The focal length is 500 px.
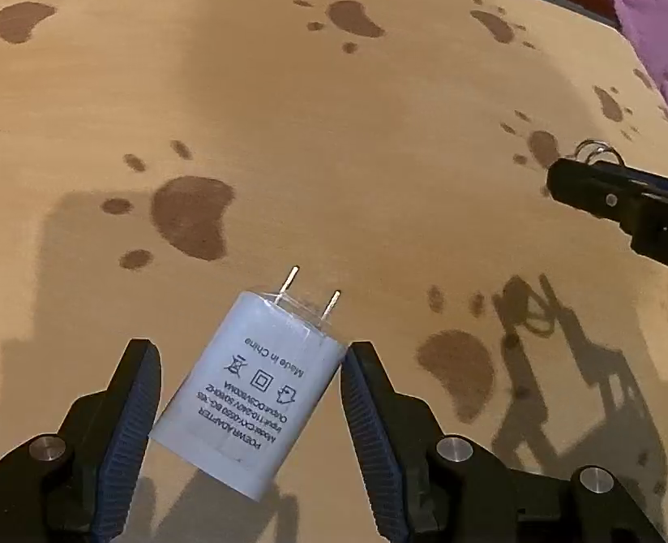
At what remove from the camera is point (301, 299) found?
0.217m

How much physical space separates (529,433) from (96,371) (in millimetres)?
201

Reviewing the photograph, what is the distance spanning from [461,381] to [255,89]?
7.29 inches

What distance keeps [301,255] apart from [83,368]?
0.106 m

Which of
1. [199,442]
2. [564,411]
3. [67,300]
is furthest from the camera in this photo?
[564,411]

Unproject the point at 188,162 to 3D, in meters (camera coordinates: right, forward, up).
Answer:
(-0.069, 0.226, 0.051)

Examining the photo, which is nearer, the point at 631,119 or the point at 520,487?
the point at 520,487

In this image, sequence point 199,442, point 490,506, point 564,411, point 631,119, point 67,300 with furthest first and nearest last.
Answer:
point 631,119, point 564,411, point 67,300, point 199,442, point 490,506

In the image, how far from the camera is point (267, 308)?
11.9 centimetres

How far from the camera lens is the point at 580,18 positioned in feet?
1.543

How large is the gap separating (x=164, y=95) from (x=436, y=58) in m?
0.194

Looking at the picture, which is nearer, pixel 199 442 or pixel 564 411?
pixel 199 442

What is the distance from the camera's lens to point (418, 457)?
0.277ft

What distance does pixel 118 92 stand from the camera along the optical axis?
0.231 m

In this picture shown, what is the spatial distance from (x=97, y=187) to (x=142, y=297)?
2.27 inches

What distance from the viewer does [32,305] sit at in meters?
0.175

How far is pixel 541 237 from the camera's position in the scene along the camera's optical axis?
28.4 centimetres

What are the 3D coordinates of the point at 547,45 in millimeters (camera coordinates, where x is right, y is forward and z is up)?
(206, 400, 200)

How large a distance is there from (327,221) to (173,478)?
0.442ft

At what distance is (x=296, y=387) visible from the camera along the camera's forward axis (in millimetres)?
113

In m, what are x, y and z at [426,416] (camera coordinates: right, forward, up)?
(0.019, 0.096, -0.029)

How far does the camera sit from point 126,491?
8.5cm

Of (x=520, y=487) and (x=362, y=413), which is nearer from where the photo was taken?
(x=520, y=487)
